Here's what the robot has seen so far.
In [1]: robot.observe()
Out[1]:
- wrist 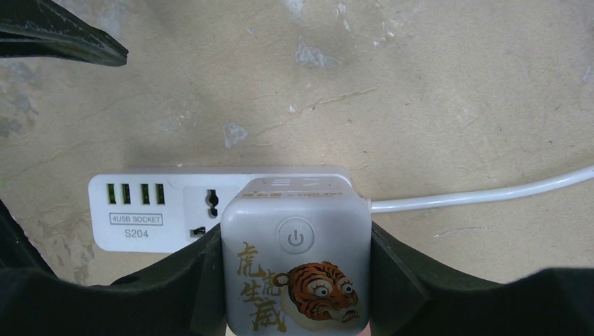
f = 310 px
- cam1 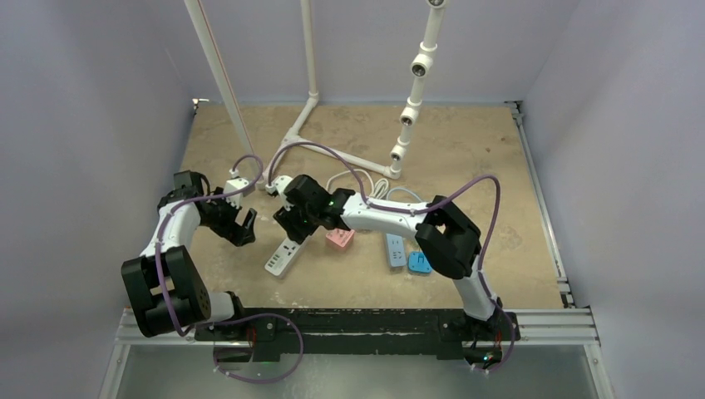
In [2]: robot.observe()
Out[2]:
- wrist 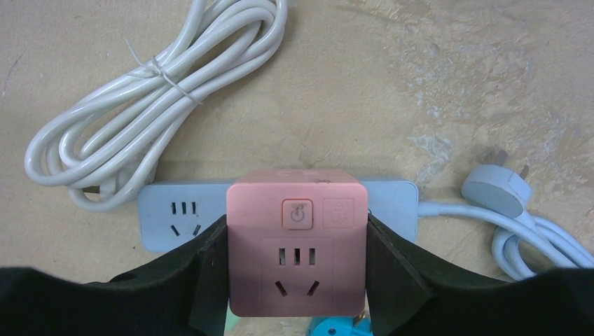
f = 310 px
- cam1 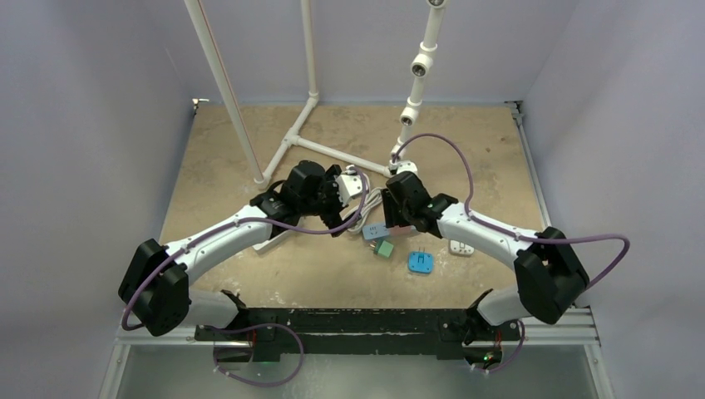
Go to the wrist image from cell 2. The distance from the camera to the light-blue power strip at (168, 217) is 0.188 metres.
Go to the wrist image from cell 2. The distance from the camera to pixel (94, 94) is 0.177 metres.
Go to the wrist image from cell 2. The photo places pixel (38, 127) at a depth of 0.207 metres.
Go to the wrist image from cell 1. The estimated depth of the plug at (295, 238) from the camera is 0.107 metres.
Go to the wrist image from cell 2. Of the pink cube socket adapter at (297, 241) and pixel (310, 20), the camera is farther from pixel (310, 20).
